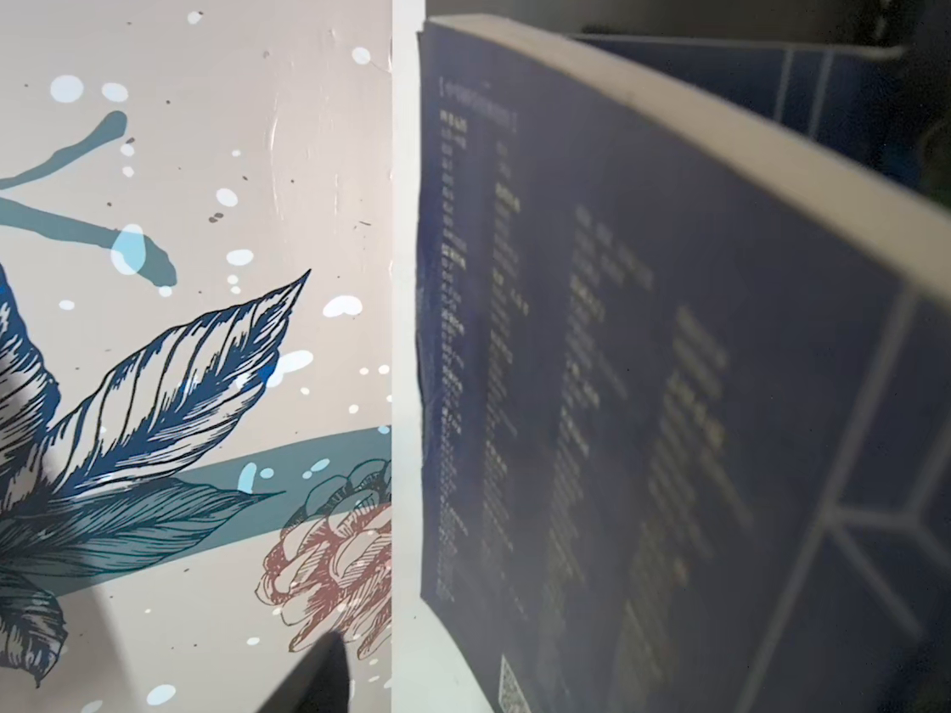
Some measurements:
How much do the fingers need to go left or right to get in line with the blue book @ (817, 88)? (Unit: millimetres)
Probably 36 mm right.
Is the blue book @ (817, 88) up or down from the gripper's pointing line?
It's up in the gripper's frame.
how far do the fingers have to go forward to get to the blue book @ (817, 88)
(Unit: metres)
Something like 0.016 m.
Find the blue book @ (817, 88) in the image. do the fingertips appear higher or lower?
The fingertips are lower in the image.
